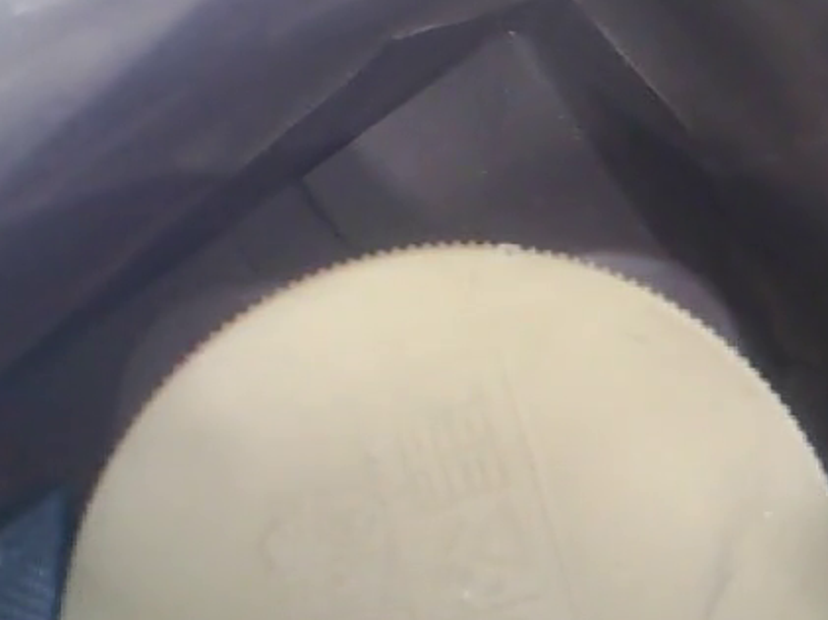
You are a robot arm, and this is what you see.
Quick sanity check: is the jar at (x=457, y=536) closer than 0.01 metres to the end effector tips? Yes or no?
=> No
